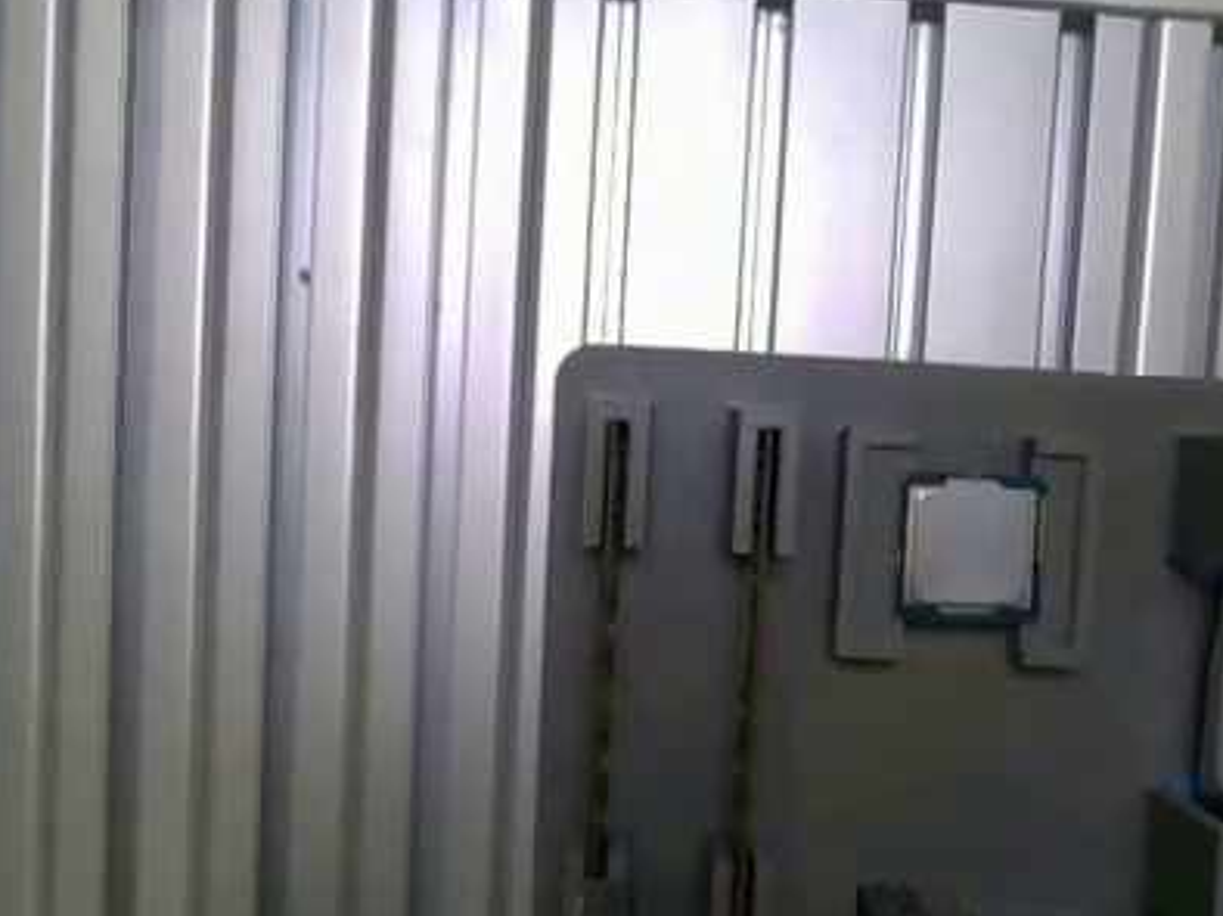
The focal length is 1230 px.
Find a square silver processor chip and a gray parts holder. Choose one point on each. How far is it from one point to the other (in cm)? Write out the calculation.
Square silver processor chip: at (973, 526), depth ≈ 30.2 cm
Gray parts holder: at (805, 743), depth ≈ 31.5 cm
Gap across the image ≈ 6.8 cm
Depth gap = 31.5 - 30.2 = 1.3 cm
Distance = √(gap across the image² + depth gap²) = √(6.8² + 1.3²) = 6.9 cm
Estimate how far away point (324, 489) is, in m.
0.315
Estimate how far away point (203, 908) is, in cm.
32.1
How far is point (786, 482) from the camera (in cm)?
28.9
